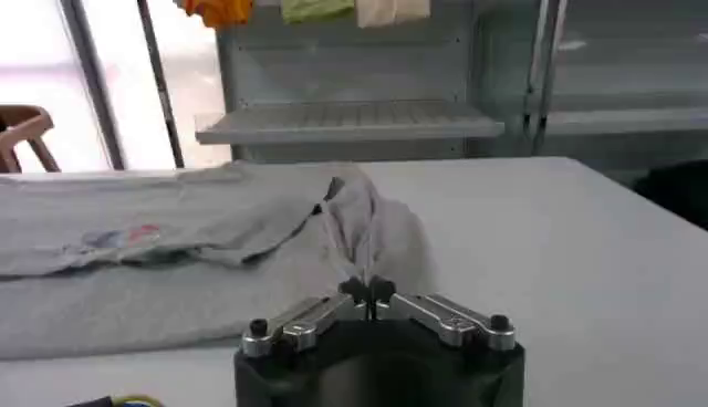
Out of the point at (496, 56) and the point at (686, 230), closest to the camera is the point at (686, 230).
As for the shirt seen at (166, 243) and the point at (217, 105), the farther away is the point at (217, 105).
Comparing the point at (632, 86) and the point at (239, 311), the smaller distance from the camera belongs to the point at (239, 311).
